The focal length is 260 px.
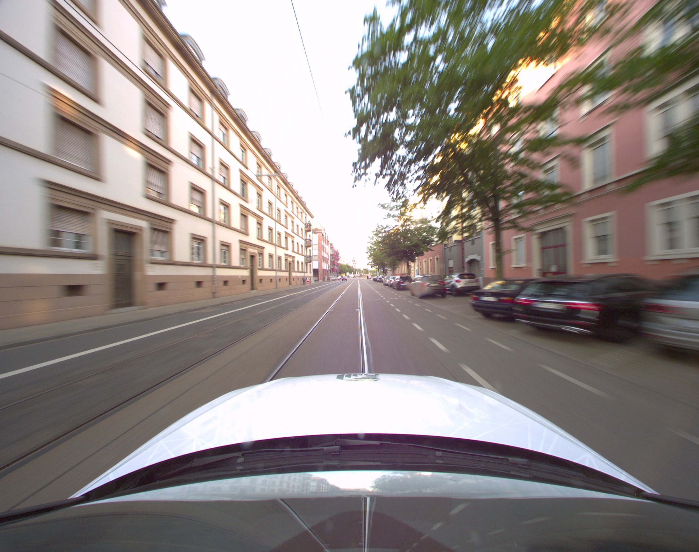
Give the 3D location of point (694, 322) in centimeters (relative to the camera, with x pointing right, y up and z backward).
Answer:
(515, -72, -397)

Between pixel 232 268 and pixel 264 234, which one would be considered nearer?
pixel 232 268

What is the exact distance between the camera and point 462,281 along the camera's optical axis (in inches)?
653

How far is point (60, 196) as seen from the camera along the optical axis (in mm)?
9241

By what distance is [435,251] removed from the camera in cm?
3066

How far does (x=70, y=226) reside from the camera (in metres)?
9.70

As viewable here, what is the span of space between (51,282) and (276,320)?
773 cm

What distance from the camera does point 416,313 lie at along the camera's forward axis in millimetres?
10755

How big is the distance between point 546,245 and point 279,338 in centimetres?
1655

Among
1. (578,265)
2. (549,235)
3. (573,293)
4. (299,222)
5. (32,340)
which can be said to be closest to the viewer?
(573,293)

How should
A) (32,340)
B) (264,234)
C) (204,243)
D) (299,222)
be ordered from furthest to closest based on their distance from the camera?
(299,222) → (264,234) → (204,243) → (32,340)

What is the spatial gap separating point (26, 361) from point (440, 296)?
57.9 feet

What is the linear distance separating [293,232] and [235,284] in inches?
844

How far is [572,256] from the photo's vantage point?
1299 centimetres

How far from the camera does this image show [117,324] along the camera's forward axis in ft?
30.1

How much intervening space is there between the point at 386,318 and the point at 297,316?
11.1 feet

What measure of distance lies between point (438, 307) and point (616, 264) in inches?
287

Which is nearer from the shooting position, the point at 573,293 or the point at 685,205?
the point at 573,293

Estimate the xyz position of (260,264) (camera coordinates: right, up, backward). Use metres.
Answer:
(-10.43, 1.16, -29.00)

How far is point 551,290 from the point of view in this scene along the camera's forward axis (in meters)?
6.01

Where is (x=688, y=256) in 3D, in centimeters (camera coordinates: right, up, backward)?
(1069, 55, -838)

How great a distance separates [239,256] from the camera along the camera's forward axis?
2320cm

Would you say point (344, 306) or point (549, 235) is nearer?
point (344, 306)
